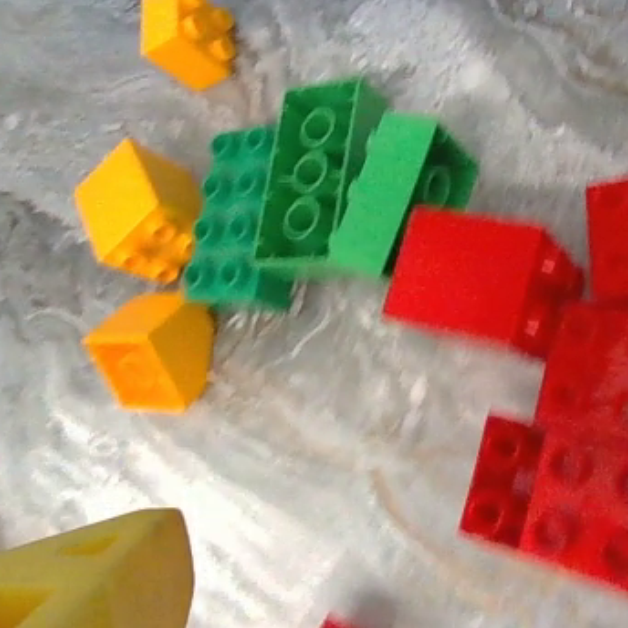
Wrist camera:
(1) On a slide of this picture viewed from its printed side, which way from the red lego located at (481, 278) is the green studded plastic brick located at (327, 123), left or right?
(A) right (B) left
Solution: B
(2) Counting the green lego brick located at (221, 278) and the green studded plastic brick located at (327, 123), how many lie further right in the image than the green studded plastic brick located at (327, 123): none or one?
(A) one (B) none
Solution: B
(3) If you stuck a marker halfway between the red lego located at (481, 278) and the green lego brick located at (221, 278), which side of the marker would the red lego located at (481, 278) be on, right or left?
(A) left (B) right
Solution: B
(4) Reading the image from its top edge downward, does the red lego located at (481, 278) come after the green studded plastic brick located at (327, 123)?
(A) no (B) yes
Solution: B
